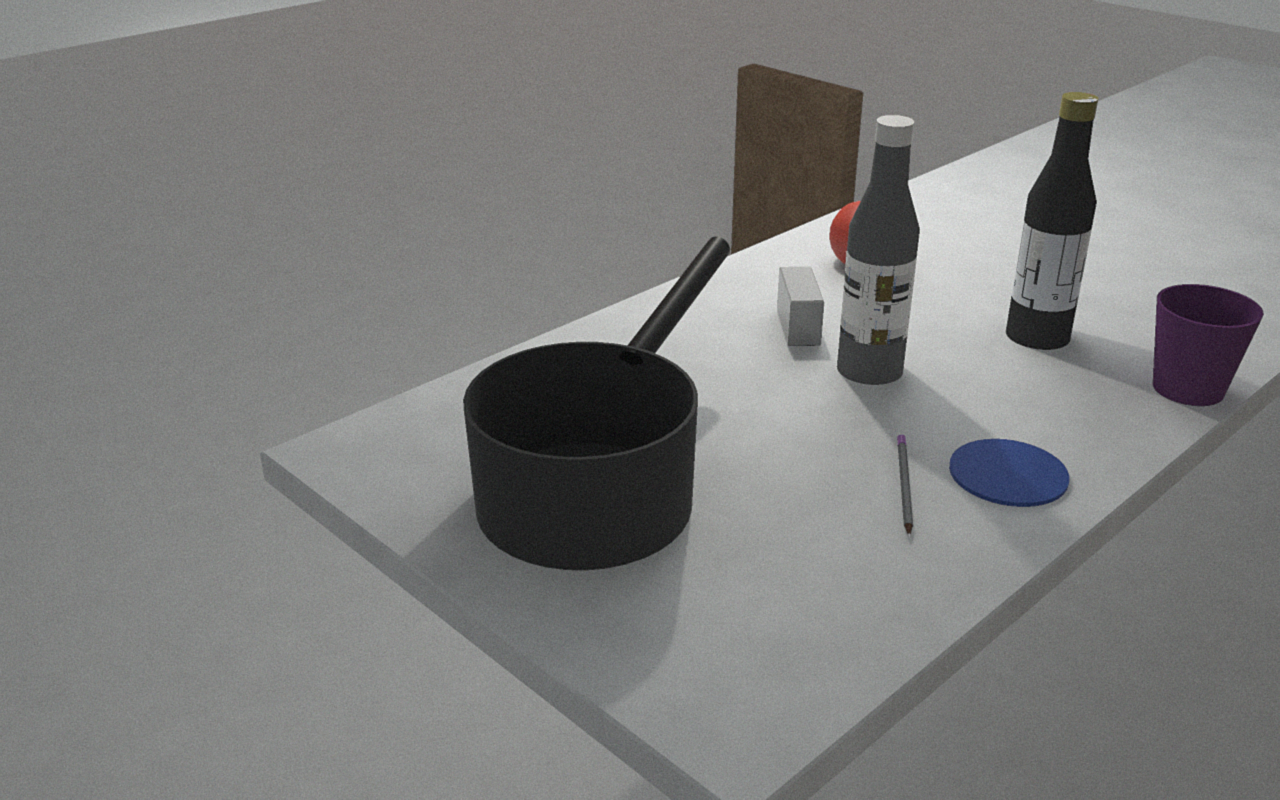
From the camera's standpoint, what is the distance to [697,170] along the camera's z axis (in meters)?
3.544

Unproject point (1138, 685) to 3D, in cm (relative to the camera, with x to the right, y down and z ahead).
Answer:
(69.6, 39.9, 173.3)

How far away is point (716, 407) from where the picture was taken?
1.071 m

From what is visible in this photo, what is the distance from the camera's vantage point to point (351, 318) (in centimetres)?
273.1

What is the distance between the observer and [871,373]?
1099 millimetres

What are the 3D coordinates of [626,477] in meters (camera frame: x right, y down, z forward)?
(-0.009, 0.053, 0.843)

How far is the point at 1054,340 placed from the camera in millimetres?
1157

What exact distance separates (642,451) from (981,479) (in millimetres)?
295

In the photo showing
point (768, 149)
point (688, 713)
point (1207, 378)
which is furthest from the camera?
point (768, 149)

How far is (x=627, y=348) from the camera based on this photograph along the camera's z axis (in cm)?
96.5

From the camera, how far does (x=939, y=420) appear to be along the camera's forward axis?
1.052 m

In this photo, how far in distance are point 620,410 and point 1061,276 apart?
435mm

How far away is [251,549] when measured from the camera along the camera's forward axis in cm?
200.9

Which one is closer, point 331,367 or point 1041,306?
point 1041,306

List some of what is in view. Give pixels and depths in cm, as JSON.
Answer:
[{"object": "cup", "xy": [1198, 348], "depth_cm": 103.7}, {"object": "bottle", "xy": [1056, 234], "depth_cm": 110.5}]

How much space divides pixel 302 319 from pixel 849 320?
188.6 cm

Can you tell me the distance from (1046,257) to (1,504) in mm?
1794

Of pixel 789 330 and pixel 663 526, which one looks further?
pixel 789 330
